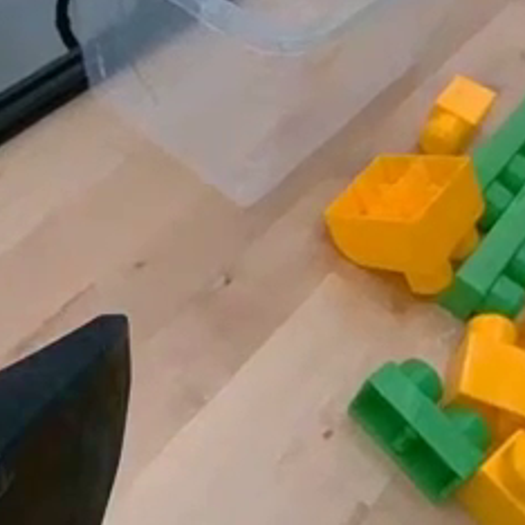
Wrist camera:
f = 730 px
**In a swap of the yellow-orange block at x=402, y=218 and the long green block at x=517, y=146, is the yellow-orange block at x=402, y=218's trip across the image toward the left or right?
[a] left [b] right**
b

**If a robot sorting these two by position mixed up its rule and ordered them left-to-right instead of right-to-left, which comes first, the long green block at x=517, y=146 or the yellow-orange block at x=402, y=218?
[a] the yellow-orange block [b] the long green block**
a

